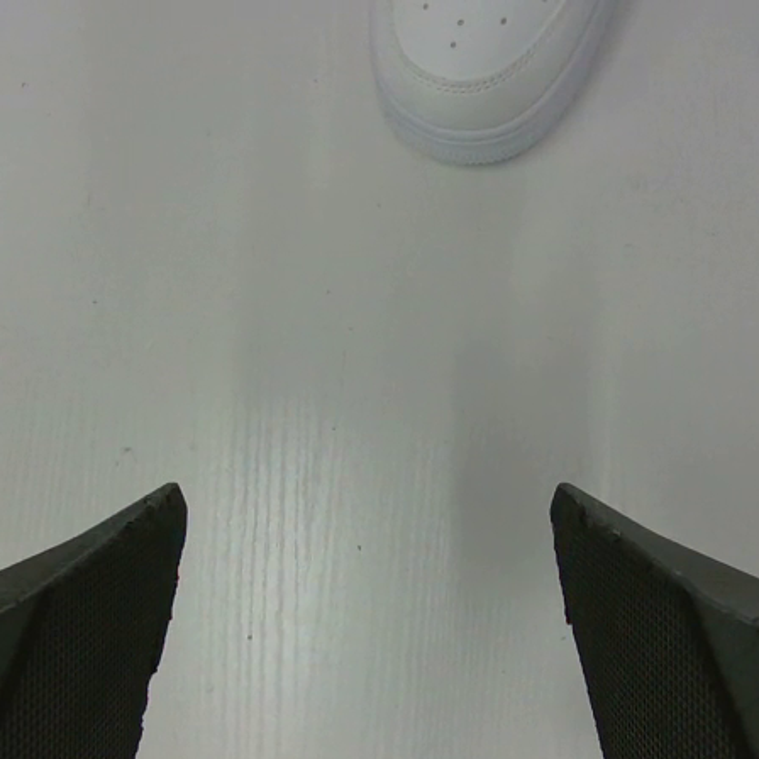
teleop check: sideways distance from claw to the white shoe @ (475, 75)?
right 3.9 cm
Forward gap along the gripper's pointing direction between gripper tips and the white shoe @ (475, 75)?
15.5 cm
